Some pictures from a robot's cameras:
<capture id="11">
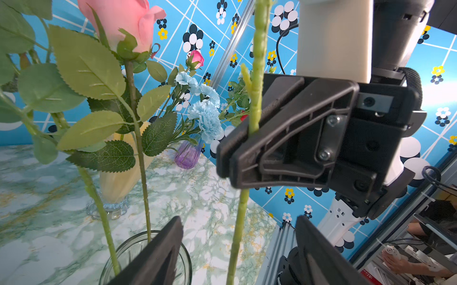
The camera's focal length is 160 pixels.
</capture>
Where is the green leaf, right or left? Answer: left
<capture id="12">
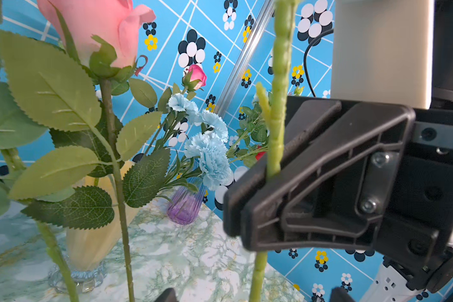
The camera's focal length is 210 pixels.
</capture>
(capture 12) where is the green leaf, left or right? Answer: left
